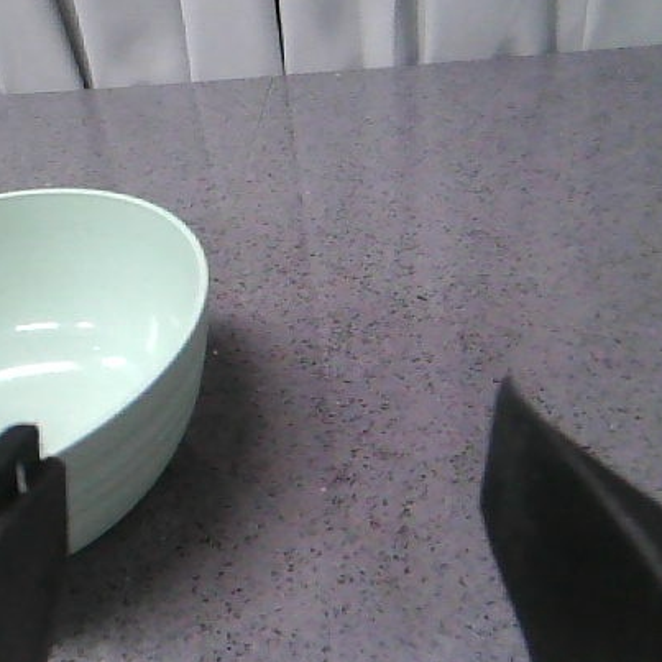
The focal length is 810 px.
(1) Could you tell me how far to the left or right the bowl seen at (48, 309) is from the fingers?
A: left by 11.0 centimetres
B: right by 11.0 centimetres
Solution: A
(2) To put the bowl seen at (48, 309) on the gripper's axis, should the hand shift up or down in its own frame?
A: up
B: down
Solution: B
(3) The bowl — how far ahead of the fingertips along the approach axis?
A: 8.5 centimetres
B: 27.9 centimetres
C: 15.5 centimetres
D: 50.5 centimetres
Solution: B
